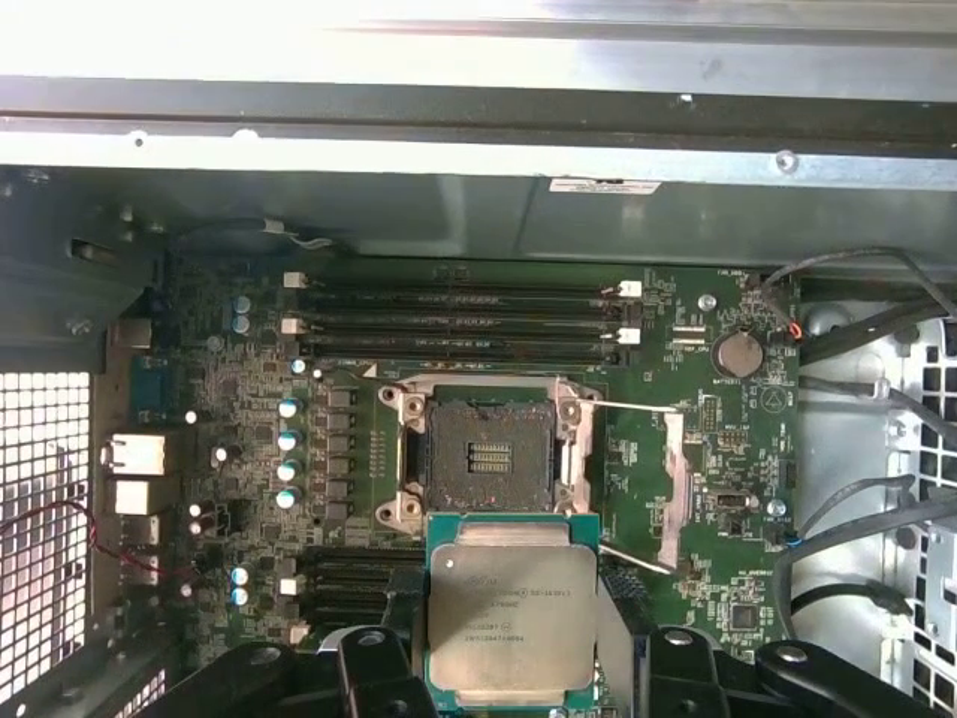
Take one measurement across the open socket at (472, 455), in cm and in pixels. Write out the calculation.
Physical span ~ 8.6 cm
Edge pixels: (396, 453), (586, 458)
Span in the image = sqrt((586 - 396)**2 + (458 - 453)**2) = 190 px
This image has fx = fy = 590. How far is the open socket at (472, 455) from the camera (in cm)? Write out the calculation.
Distance = focal length * physical span / span in the image = 590 * 8.6 / 190 = 26.7 cm
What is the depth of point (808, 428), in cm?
29.1
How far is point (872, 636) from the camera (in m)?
0.29
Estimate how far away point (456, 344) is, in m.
0.28
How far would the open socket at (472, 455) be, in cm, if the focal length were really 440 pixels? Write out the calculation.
Distance = focal length * physical span / span in the image = 440 * 8.6 / 190 = 19.9 cm
